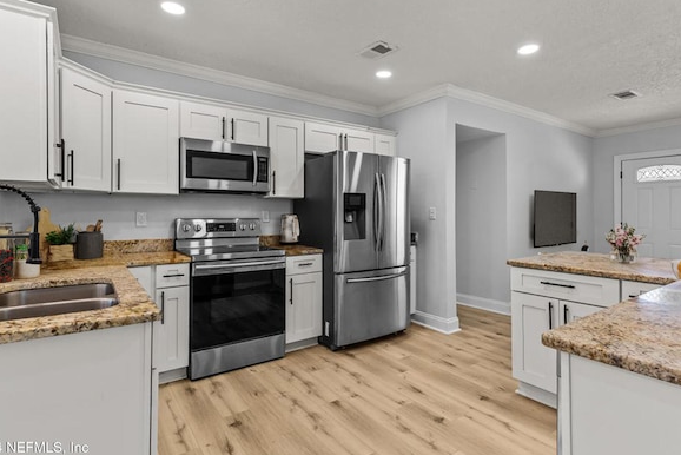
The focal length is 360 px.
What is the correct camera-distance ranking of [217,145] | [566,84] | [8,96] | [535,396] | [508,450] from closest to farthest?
[8,96] → [508,450] → [535,396] → [217,145] → [566,84]

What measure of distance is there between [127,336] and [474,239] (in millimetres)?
4381

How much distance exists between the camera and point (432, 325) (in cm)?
389

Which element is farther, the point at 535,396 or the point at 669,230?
the point at 669,230

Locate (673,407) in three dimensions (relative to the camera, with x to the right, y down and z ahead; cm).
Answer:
(67, 36, 75)

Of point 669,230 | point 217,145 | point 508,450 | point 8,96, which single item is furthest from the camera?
point 669,230

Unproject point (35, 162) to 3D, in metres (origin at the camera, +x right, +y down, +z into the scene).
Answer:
(-1.37, -0.30, 1.61)

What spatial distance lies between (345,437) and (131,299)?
53.3 inches

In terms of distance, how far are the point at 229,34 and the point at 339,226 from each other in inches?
68.9

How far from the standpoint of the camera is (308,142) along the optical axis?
3.59 meters

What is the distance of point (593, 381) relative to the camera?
87cm

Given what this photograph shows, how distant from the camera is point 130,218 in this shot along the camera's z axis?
9.73ft

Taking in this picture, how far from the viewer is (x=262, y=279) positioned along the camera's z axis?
2.93m

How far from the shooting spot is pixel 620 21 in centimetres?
252

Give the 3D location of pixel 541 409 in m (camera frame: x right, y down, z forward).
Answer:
(1.25, 1.14, 2.32)

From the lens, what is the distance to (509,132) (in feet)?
14.5

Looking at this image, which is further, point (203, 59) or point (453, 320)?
point (453, 320)

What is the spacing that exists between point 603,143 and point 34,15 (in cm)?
705

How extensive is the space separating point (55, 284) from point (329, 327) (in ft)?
6.88

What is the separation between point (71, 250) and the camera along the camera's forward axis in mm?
2435

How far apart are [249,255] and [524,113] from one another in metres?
3.88

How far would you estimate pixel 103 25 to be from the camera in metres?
2.51

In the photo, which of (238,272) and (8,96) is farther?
(238,272)
